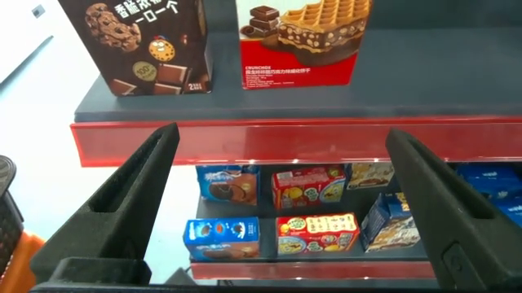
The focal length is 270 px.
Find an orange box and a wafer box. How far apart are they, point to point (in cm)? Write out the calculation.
Orange box: at (318, 233), depth ≈ 46.4 cm
Wafer box: at (302, 35), depth ≈ 19.8 cm
Offset across the image ≈ 24.0 cm
Depth offset = 46.4 - 19.8 = 26.6 cm
Distance = √(offset across the image² + depth offset²) = √(24.0² + 26.6²) = 35.8 cm
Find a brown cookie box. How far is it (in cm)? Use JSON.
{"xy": [118, 25], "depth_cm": 18.4}
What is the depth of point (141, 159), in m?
0.10
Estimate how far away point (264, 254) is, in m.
0.51
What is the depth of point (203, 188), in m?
0.57
